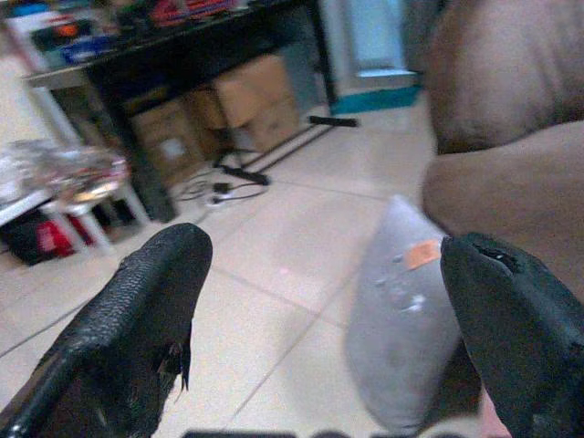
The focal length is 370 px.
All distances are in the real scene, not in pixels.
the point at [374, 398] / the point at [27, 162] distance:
1.468 m
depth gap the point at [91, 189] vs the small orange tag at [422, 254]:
0.811 m
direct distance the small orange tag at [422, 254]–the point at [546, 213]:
0.176 m
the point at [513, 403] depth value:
0.073 m
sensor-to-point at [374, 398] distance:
0.698 m
